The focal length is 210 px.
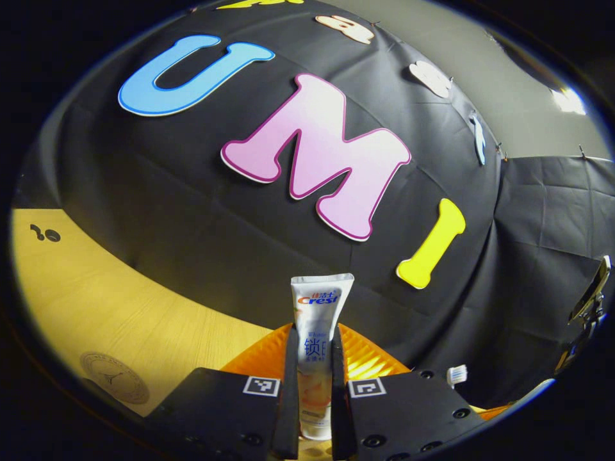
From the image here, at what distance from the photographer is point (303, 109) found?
0.36 meters

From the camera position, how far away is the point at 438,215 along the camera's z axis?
52.3 cm

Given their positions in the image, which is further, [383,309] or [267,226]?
[383,309]

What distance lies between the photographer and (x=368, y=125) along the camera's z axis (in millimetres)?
410

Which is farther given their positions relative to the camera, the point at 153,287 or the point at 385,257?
the point at 385,257

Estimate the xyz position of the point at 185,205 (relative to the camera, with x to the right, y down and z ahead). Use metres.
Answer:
(-0.236, -0.055, 0.344)

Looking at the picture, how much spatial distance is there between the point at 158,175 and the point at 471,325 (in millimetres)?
1223

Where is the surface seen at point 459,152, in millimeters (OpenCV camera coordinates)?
(511, -311, 508)

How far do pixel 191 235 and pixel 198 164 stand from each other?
0.16m

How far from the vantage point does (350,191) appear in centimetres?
42.6

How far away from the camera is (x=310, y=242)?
42.9 cm

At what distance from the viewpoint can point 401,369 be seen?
0.07m

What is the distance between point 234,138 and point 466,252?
2.715 feet

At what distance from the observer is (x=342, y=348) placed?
9.9 centimetres

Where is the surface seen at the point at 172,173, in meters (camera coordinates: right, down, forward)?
(-0.259, -0.126, 0.318)

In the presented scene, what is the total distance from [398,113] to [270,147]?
0.36 meters

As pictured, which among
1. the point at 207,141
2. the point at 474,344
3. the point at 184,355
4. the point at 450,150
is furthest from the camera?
the point at 474,344

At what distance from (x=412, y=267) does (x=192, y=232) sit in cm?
56.0

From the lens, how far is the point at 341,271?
46.1 centimetres

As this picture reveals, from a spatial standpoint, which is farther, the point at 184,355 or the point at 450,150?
the point at 450,150

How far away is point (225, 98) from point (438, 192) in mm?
612

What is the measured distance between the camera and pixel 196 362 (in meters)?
0.22

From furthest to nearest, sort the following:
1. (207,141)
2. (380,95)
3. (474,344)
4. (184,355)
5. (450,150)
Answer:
(474,344)
(450,150)
(380,95)
(207,141)
(184,355)
